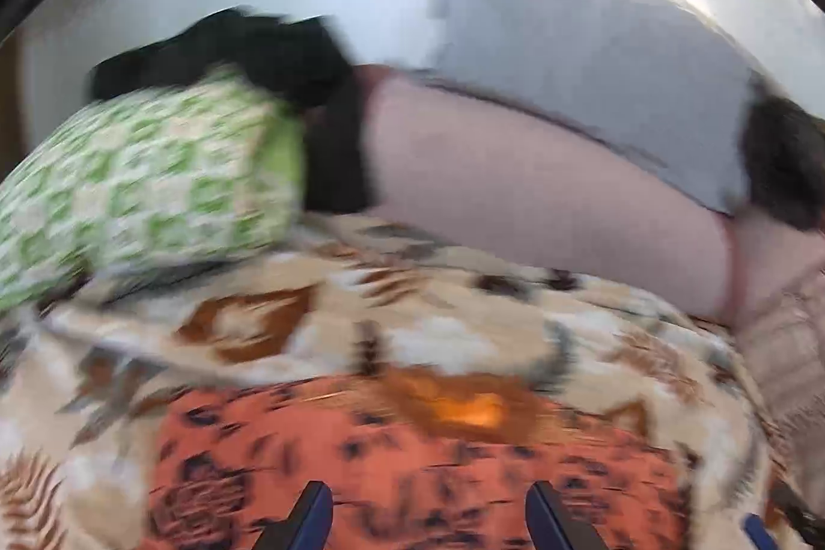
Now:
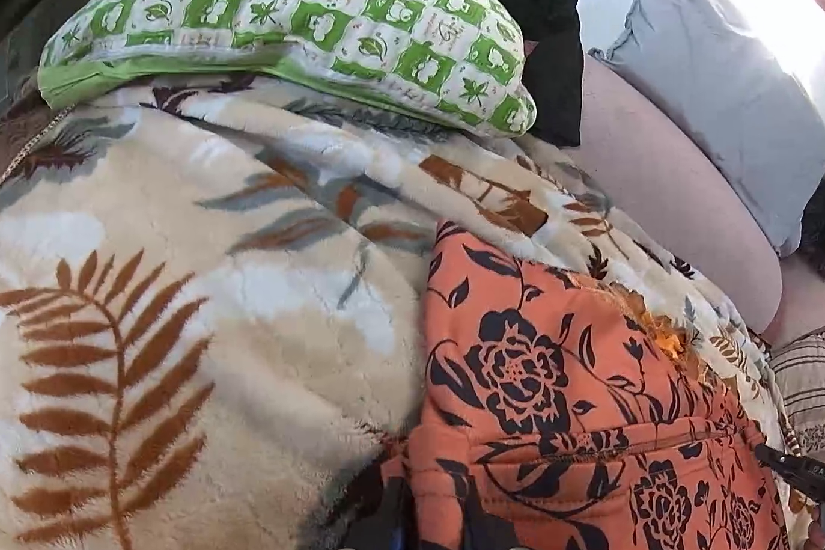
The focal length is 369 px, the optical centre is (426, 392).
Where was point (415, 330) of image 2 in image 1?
[151, 484]
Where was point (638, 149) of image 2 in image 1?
[454, 172]
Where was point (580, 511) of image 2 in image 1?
out of view
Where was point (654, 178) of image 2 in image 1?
[485, 195]
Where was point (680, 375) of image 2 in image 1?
[434, 462]
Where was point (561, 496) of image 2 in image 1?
out of view
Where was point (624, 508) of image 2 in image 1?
out of view
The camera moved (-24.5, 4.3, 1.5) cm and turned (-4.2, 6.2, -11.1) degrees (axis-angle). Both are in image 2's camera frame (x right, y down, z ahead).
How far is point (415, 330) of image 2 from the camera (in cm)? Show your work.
Same point in image 1: (151, 484)
Lens distortion: too large to triangulate
Estimated depth ≈ 18.9 cm
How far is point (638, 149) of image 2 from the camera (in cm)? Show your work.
Same point in image 1: (454, 172)
Lens distortion: too large to triangulate
Estimated depth ≈ 36.3 cm
